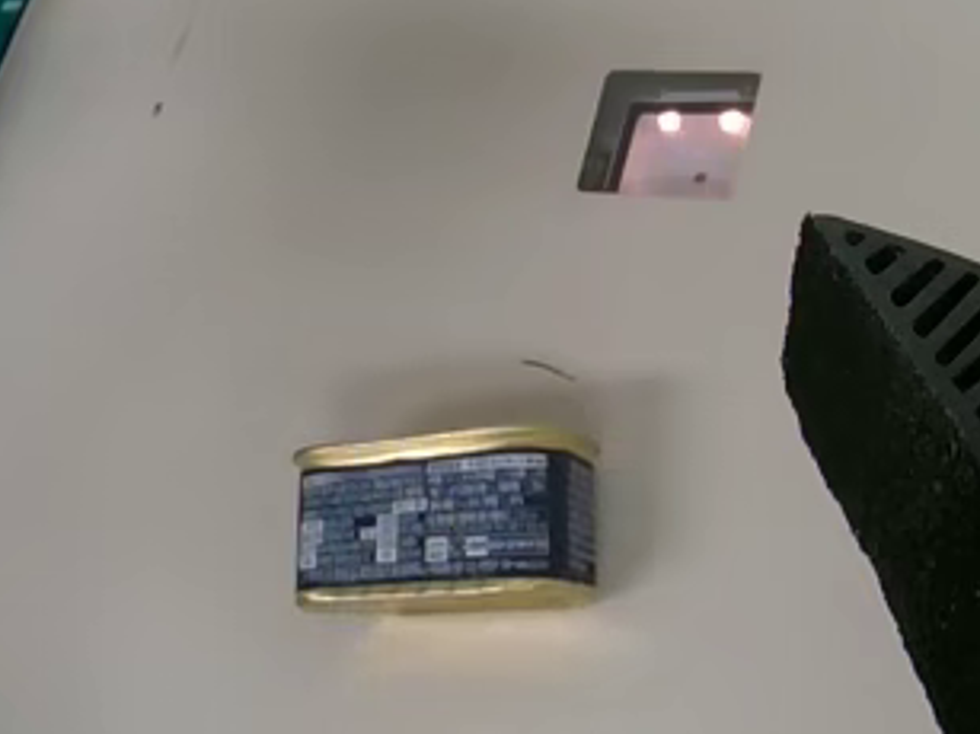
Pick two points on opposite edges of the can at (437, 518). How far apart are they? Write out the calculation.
Physical size ≈ 9.7 cm
Endpoints: (298, 518), (595, 518)
Size in the image = 595 − 298 = 297 px
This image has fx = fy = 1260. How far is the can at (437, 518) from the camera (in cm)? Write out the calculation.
Distance from the camera = focal length × physical size ÷ size in the image = 1260 × 9.7 ÷ 297 = 41.2 cm
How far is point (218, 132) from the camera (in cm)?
57.9
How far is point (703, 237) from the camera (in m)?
0.443
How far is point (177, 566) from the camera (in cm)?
49.5
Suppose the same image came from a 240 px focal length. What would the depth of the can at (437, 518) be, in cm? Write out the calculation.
Distance from the camera = focal length × physical size ÷ size in the image = 240 × 9.7 ÷ 297 = 7.8 cm
